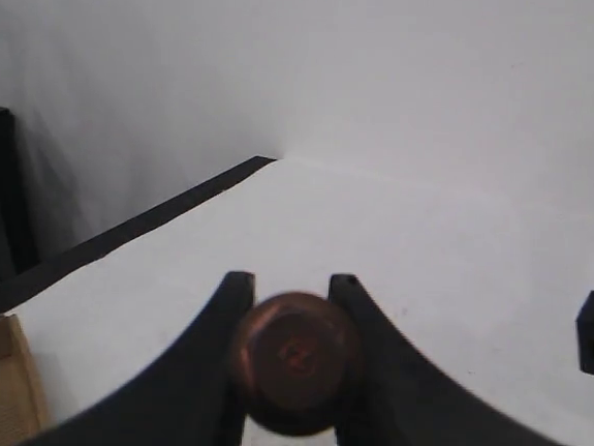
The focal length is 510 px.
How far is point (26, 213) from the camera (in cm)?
141.9
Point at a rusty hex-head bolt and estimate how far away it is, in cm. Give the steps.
Position in the image: (294, 358)
Endpoints: (263, 426), (326, 300)
Apparent size = √((326 − 263)² + (426 − 300)²) = 141 px
Physical size ≈ 2.2 cm
Depth = focal length × physical size / apparent size = 510 × 2.2 / 141 = 8.0 cm
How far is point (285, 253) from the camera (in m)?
0.603
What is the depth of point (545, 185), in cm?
68.3
